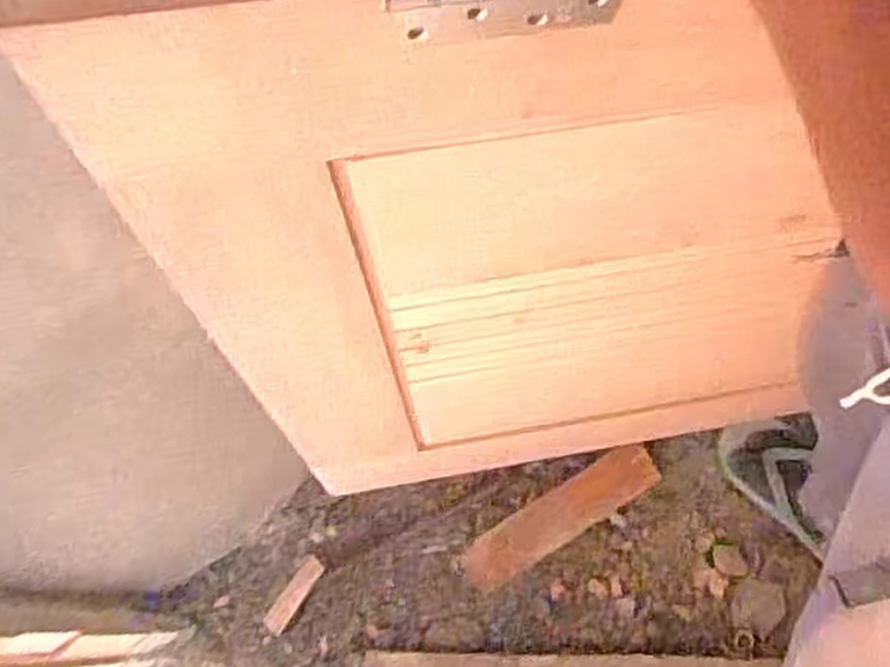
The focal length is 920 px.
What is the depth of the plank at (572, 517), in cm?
116.6
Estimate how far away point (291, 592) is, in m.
1.148
